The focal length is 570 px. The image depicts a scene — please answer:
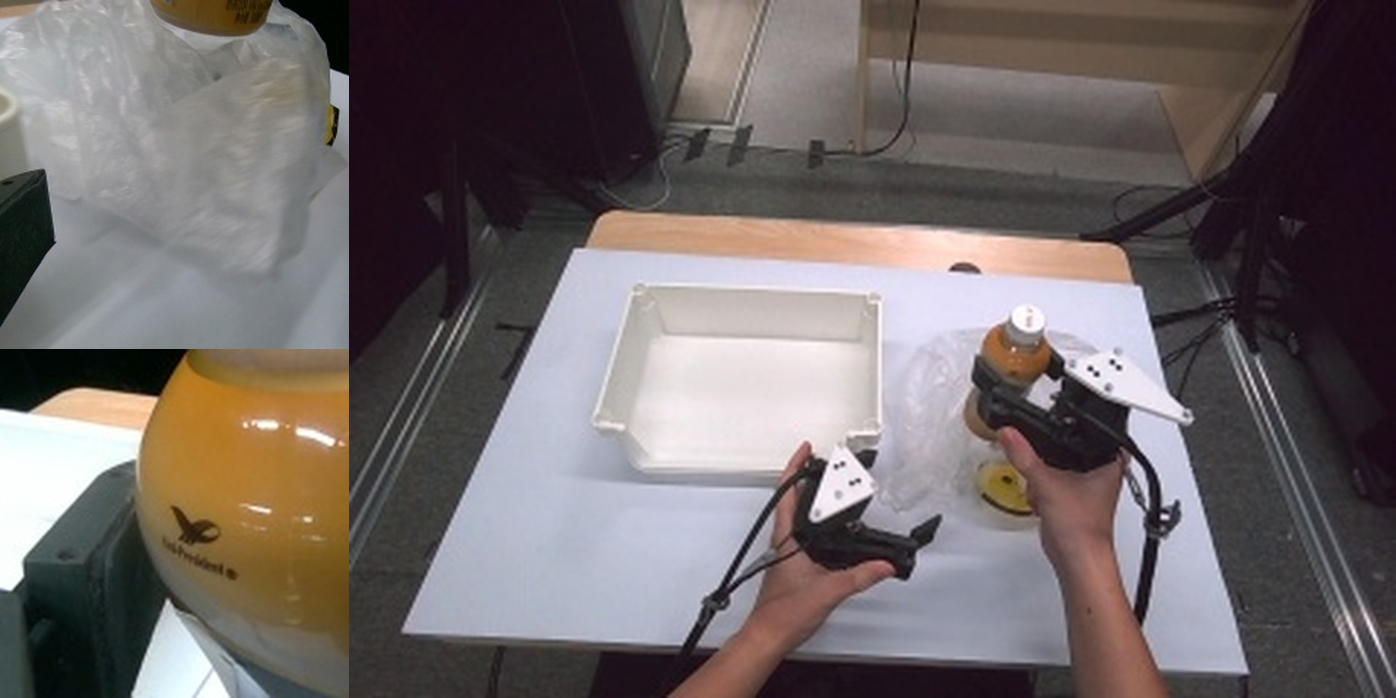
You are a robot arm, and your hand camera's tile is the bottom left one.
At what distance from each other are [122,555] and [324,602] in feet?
0.11

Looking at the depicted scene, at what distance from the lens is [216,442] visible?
6.9 cm

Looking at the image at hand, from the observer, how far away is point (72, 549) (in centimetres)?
7.9

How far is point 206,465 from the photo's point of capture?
0.07 m

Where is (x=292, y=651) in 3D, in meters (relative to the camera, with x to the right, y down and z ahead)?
(0.014, 0.016, 0.069)

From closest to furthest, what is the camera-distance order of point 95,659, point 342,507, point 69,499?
point 342,507 → point 95,659 → point 69,499

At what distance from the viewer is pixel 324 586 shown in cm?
6.1

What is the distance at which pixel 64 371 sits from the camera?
64.78 inches

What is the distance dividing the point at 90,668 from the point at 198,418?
1.40 inches

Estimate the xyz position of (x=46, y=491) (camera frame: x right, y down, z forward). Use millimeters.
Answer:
(-91, -24, 453)

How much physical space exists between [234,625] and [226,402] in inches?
1.08

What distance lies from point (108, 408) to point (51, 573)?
0.59 metres

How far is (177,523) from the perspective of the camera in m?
0.07

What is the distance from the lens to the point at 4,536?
468mm

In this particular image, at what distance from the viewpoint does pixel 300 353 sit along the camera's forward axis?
6.5 cm

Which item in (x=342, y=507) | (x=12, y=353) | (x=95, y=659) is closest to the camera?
(x=342, y=507)

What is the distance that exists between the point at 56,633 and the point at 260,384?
0.04 meters

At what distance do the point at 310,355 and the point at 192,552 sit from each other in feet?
0.09

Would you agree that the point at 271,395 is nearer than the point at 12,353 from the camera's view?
Yes

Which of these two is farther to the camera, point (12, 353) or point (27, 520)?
point (12, 353)

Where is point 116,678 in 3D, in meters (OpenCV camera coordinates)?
(-0.007, 0.021, 0.084)

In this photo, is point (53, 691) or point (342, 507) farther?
point (53, 691)

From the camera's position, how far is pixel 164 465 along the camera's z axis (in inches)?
2.96
